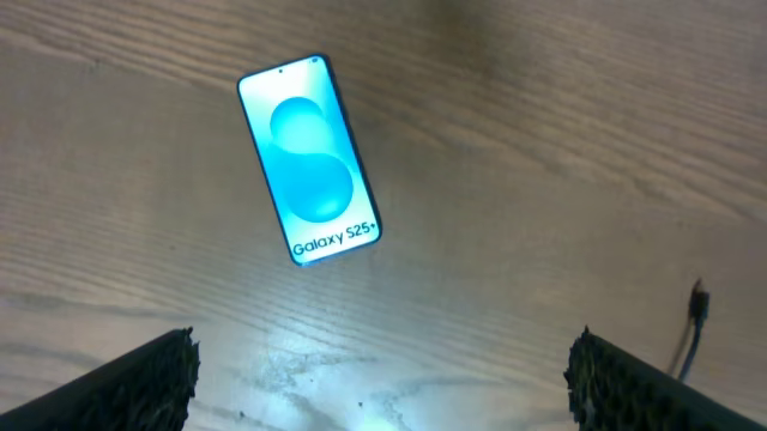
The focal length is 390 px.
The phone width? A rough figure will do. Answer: 75 millimeters
